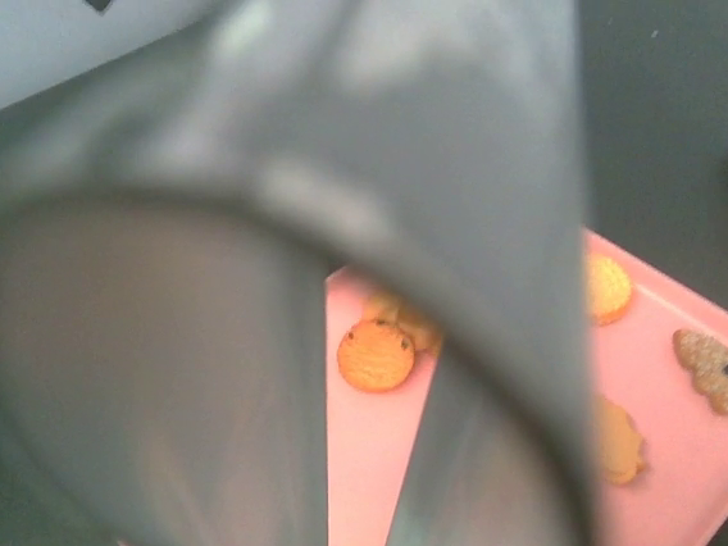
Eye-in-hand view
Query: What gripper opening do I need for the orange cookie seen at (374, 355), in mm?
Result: 41 millimetres
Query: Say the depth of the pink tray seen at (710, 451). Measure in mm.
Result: 259 millimetres
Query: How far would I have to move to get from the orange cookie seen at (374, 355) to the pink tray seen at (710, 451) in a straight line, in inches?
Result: 6.5 inches
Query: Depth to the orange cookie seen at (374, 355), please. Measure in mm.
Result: 291 millimetres
